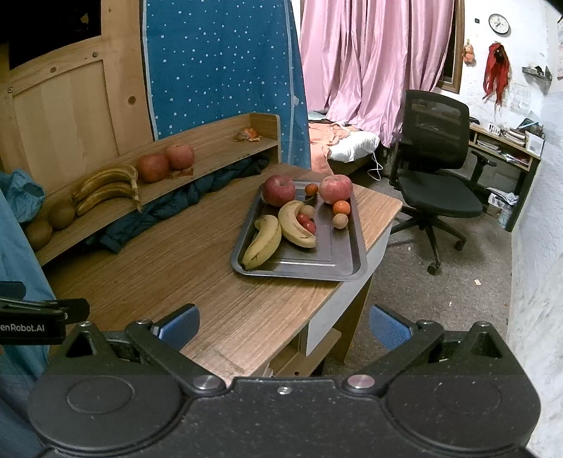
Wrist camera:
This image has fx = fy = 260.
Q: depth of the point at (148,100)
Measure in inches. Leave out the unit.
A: 18.6
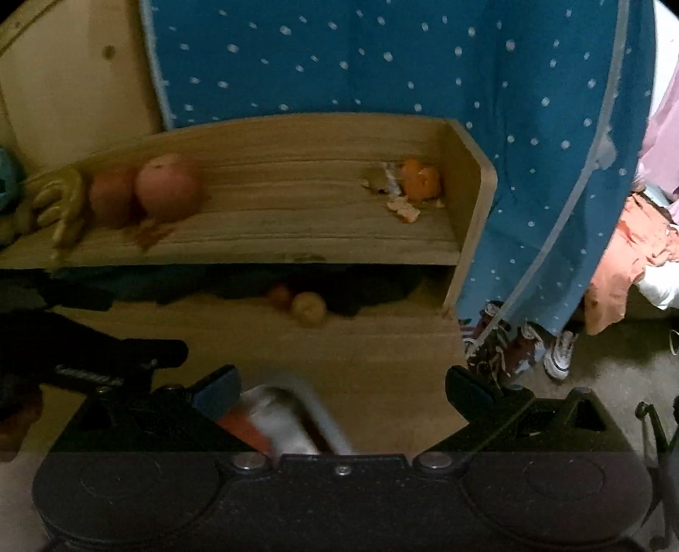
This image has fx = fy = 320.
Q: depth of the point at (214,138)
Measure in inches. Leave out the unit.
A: 10.5
